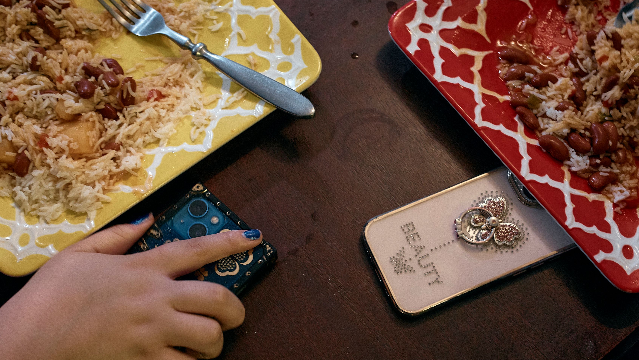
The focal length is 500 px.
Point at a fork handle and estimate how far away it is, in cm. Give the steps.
Pixel: (249, 79)
Edge pixels: (165, 32), (313, 114)
Apparent size = sqrt((313 - 165)**2 + (114 - 32)**2) = 169 px
Real size ~ 11.7 cm
Distance = focal length * real size / apparent size = 500 * 11.7 / 169 = 34.6 cm
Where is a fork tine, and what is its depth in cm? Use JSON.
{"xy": [115, 3], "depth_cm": 37.6}
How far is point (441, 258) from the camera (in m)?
0.341
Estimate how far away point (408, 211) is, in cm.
35.1
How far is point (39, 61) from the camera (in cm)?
35.1
